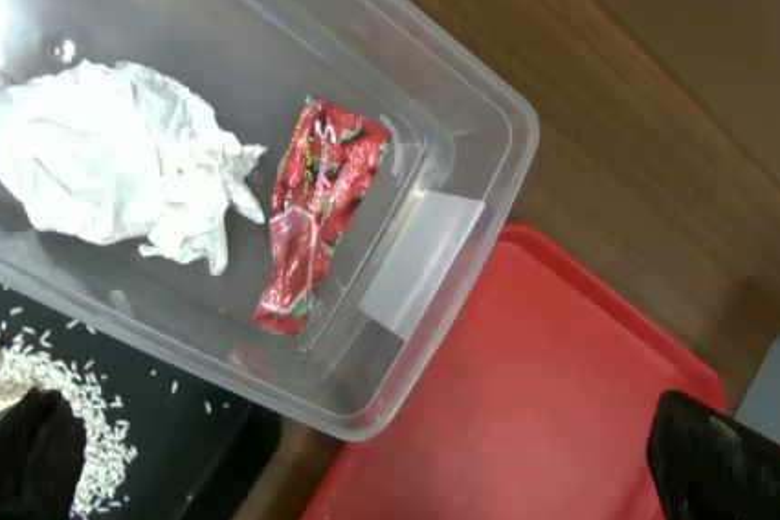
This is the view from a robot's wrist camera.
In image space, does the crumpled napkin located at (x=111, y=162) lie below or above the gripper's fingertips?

above

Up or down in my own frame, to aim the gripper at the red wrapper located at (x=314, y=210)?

down

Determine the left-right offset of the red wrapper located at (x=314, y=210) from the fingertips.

0.026 m left

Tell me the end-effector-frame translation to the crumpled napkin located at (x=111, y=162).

0.123 m left, then 0.037 m down, then 0.202 m forward

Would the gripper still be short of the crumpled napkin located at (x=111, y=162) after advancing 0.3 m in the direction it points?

no

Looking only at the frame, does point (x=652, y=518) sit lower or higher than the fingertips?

lower

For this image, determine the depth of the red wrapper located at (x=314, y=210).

0.346 m

